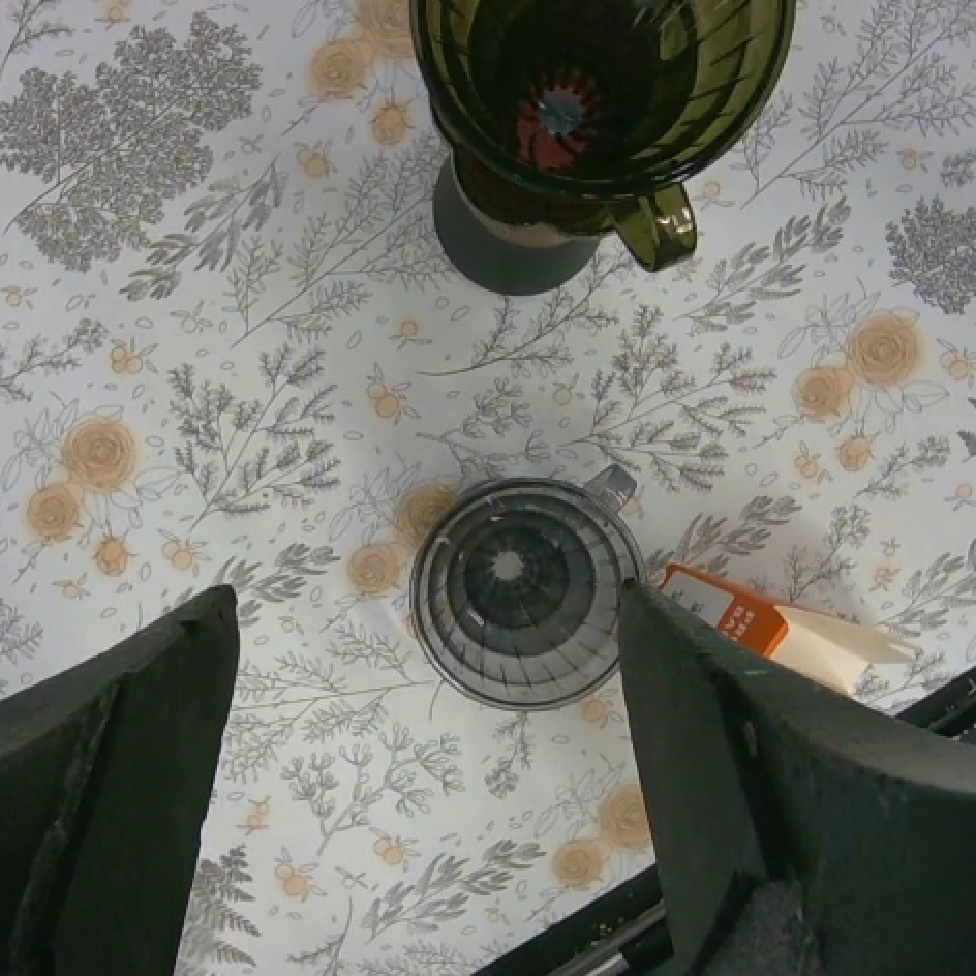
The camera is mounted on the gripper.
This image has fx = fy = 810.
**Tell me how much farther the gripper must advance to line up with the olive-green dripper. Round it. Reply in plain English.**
Close to 21cm.

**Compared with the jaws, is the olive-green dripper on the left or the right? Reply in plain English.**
Right, as far as I can tell.

